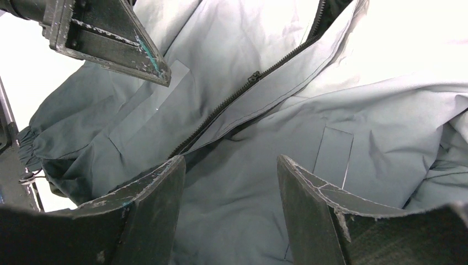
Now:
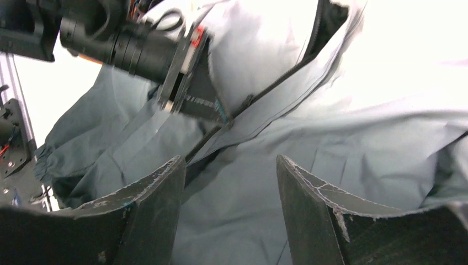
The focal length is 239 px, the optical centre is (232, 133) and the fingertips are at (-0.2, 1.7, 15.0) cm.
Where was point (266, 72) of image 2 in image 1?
[271, 51]
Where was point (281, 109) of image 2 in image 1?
[289, 89]
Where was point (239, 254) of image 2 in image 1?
[250, 231]
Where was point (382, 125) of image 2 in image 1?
[391, 99]
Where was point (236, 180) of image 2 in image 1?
[243, 157]
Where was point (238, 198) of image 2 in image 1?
[246, 176]
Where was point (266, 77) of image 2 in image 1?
[272, 56]
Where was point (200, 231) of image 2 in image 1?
[207, 210]
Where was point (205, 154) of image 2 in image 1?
[208, 140]
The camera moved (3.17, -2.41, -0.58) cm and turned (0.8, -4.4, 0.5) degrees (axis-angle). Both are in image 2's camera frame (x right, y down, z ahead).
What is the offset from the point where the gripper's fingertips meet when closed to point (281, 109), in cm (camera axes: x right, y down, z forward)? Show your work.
Same point in image 1: (289, 89)
Lens distortion: small
Corrected for the turn = (289, 89) rotated by (-0.8, 4.4, -0.5) degrees = (308, 91)
Shift in x = 308 - 281 = 27 px
Pixels from centre = 308 - 232 = 76 px
Depth = (focal length × move right - pixels from centre × move ahead) / shift = (239 × 3.17 - 76 × (-0.58)) / 27 = (757.63 - (-44.08)) / 27 = 801.71 / 27 = 29.7 cm
Right of the camera = (x - centre x) × depth / focal length = (281 - 232) × 29.7 / 239 = 6.1 cm
Down from the camera = (y - centre y) × depth / focal length = (109 - 133) × 29.7 / 239 = -3.0 cm
Offset = (right, down, depth) - fingertips = (6.1, -3.0, 29.7) - (-0.2, 1.7, 15.0) = (6.3, -4.7, 14.7) cm
Between the fingers? no
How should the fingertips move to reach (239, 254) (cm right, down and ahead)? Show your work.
Same point in image 1: (250, 231)
Lens distortion: small
Corrected for the turn = (250, 231) rotated by (-0.8, 4.4, -0.5) degrees = (270, 236)
Shift in x = 270 - 239 = 31 px
Pixels from centre = 270 - 232 = 38 px
Depth = (focal length × move right - pixels from centre × move ahead) / shift = (239 × 3.17 - 38 × (-0.58)) / 31 = (757.63 - (-22.04)) / 31 = 779.67 / 31 = 25.2 cm
Right of the camera = (x - centre x) × depth / focal length = (239 - 232) × 25.2 / 239 = 0.7 cm
Down from the camera = (y - centre y) × depth / focal length = (254 - 133) × 25.2 / 239 = 12.8 cm
Offset = (right, down, depth) - fingertips = (0.7, 12.8, 25.2) - (-0.2, 1.7, 15.0) = (0.9, 11.1, 10.2) cm
Between the fingers? no
